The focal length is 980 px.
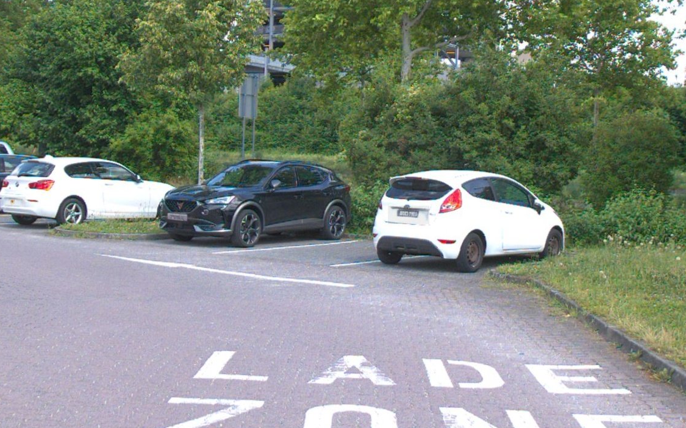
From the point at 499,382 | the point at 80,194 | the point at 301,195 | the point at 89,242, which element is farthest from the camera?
the point at 80,194

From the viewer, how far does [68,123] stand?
32791 mm

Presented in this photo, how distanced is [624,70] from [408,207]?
125 feet

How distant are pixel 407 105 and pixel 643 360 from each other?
732 inches

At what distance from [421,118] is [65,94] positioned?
43.1 feet

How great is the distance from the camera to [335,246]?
18.4m

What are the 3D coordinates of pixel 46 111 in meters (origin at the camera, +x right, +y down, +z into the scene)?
(-10.03, -3.30, 33.05)

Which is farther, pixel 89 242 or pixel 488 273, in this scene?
pixel 89 242

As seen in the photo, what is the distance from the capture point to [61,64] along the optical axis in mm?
31911

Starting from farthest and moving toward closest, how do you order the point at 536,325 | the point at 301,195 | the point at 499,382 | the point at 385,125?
the point at 385,125 → the point at 301,195 → the point at 536,325 → the point at 499,382

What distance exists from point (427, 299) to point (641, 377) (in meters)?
4.35

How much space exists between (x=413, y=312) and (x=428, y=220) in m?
4.19

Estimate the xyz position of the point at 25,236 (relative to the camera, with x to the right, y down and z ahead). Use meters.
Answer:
(-5.93, 0.40, 18.41)

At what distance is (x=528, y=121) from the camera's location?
79.3ft

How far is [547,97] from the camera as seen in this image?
23490 millimetres

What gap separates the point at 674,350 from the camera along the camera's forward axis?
7.71 meters

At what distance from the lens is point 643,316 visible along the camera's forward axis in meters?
9.22

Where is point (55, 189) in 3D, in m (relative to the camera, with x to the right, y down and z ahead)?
(-5.86, -0.48, 20.02)

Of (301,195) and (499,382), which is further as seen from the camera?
(301,195)

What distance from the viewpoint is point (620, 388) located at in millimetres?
7069

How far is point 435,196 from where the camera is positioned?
14.7m

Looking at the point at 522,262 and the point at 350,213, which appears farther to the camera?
the point at 350,213

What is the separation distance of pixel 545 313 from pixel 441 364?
3260 mm
